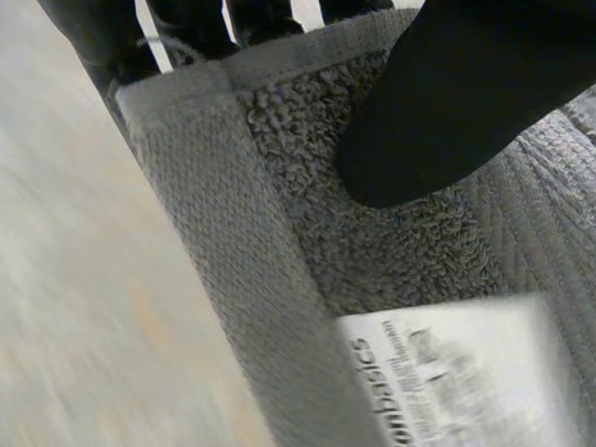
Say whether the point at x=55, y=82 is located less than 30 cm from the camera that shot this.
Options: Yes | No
No

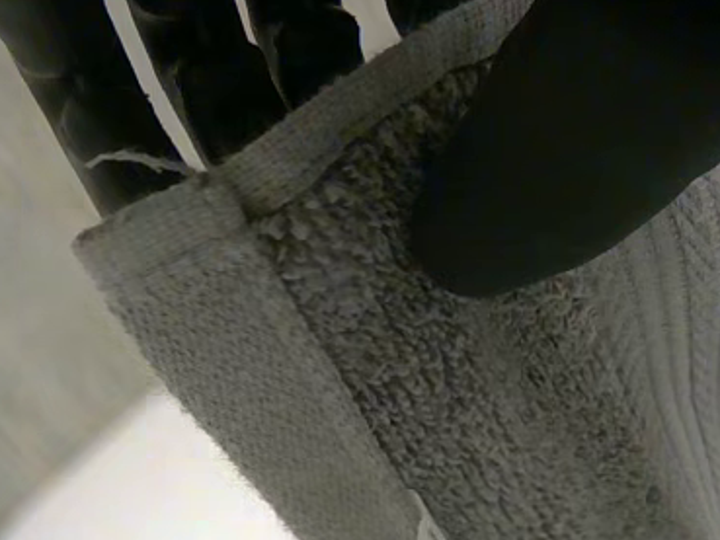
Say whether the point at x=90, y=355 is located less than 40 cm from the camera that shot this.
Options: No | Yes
No

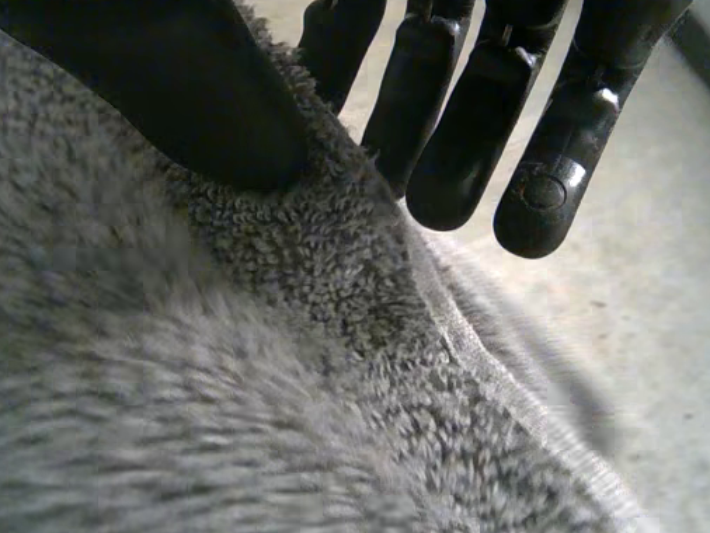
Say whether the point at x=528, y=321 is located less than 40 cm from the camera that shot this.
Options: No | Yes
No

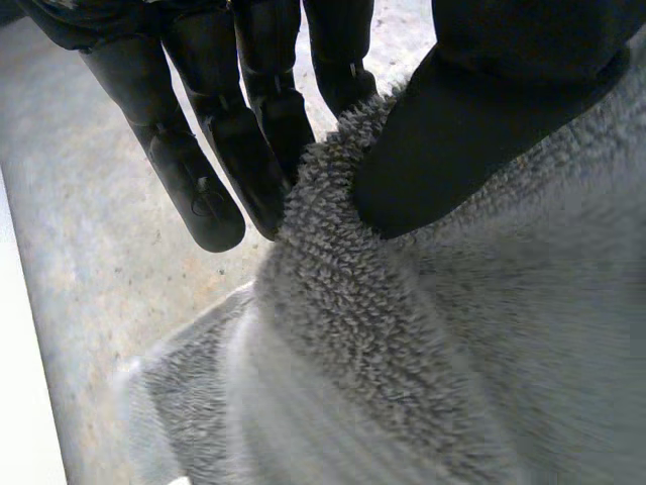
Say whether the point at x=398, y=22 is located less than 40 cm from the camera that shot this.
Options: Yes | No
No

